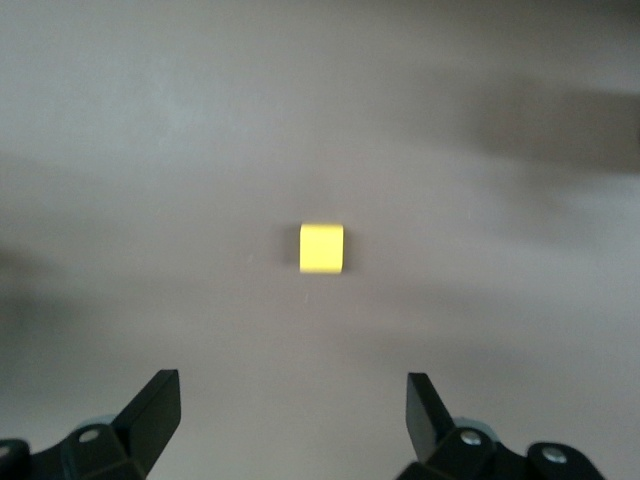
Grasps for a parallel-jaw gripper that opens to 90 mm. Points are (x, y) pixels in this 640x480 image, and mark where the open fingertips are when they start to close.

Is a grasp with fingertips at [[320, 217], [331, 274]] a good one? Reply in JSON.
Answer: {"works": true}

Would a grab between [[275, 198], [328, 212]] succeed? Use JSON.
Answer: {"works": false, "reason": "misses"}

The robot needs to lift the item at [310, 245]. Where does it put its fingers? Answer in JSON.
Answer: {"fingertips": [[293, 245], [349, 245]]}

